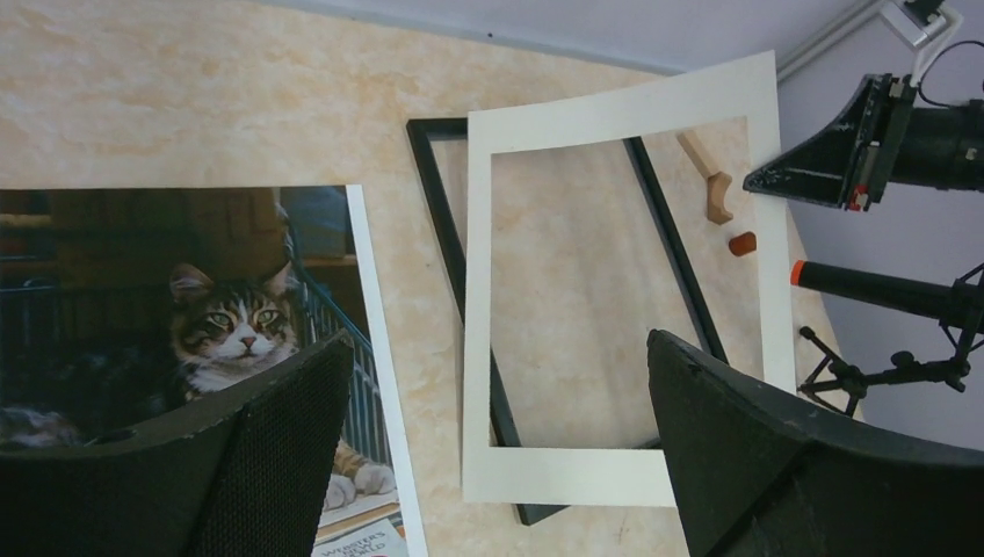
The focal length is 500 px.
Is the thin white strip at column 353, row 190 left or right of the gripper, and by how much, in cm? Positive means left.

15.2

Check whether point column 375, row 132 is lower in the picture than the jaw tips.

no

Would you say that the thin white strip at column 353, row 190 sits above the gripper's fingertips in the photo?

yes

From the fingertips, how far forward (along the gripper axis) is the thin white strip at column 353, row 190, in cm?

31.9

